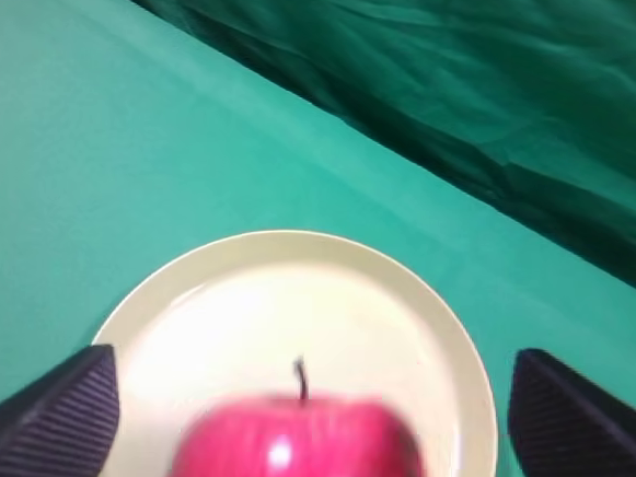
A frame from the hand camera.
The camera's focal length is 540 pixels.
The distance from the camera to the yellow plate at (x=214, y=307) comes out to two hundred eighty-eight millimetres.
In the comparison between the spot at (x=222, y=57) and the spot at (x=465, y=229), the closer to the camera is the spot at (x=465, y=229).
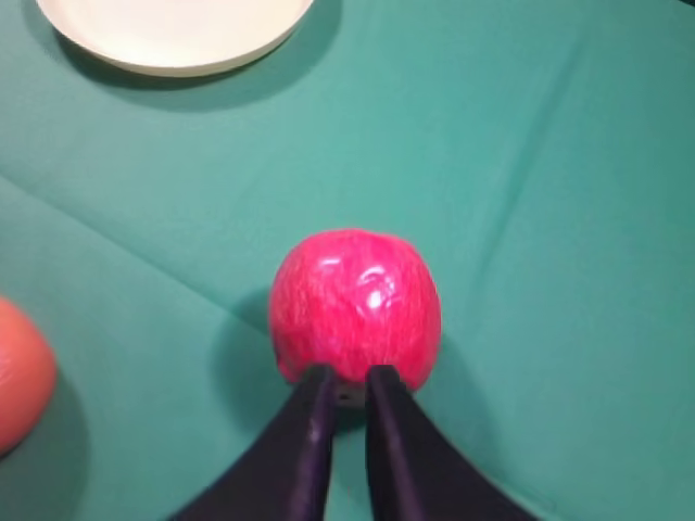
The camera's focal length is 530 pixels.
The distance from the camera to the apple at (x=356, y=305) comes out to two hundred two millimetres.
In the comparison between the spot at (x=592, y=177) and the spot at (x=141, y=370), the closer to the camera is the spot at (x=141, y=370).
